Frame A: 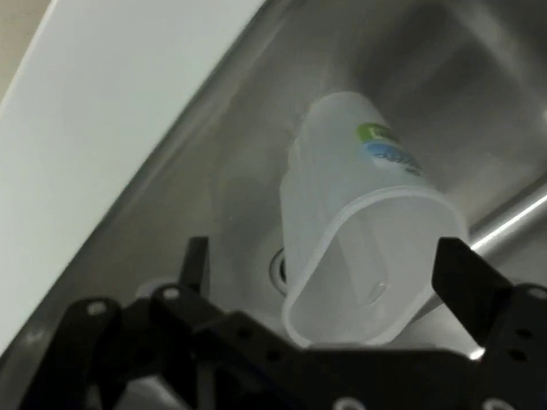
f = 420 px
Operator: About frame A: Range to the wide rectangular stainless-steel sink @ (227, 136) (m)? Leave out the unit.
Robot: 0.438
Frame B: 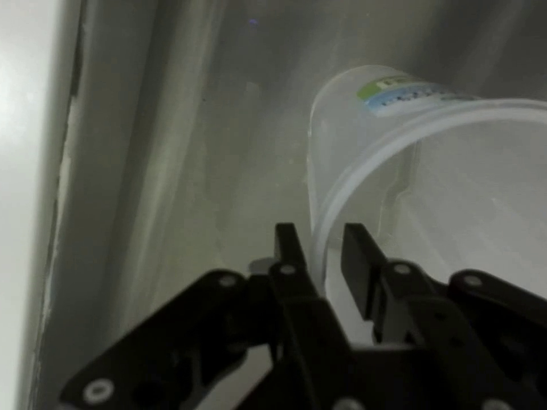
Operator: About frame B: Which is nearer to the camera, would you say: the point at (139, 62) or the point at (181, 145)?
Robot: point at (139, 62)
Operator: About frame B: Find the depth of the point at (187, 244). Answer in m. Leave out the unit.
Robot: 0.337
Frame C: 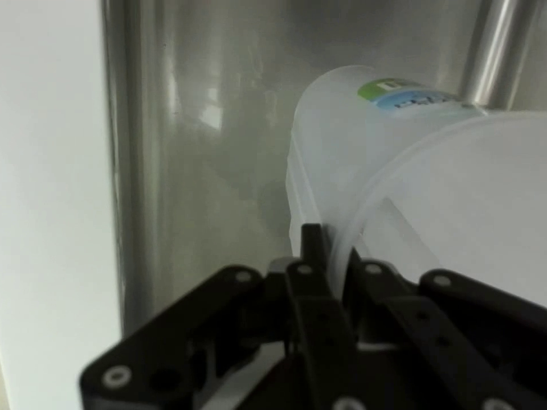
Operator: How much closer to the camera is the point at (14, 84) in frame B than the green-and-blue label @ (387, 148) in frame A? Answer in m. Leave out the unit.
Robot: 0.156
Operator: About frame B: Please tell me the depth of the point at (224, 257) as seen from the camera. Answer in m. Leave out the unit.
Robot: 0.348
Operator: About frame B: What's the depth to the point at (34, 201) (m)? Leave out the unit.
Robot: 0.182
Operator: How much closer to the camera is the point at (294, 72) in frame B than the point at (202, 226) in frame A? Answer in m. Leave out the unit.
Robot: 0.225
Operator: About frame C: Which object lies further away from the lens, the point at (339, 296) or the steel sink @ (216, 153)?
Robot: steel sink @ (216, 153)
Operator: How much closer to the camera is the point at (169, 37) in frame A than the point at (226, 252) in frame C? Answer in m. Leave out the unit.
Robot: 0.263
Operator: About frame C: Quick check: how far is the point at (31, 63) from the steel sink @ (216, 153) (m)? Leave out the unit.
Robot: 0.223
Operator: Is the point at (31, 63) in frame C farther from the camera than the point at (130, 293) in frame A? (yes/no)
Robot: No.
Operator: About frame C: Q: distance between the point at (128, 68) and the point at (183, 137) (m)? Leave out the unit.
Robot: 0.093
